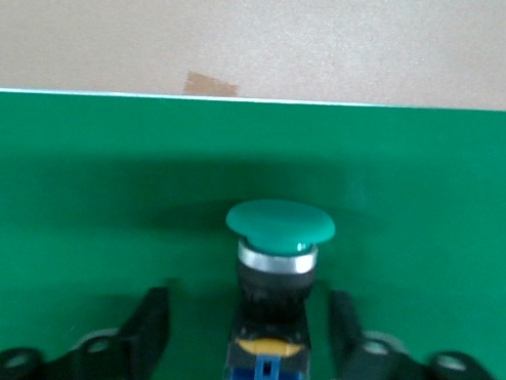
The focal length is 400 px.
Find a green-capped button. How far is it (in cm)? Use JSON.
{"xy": [280, 228], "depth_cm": 13.4}
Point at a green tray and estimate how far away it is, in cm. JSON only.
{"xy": [86, 201], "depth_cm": 15.5}
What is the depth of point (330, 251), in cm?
16.0
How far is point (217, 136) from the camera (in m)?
0.153
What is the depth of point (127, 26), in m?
0.217
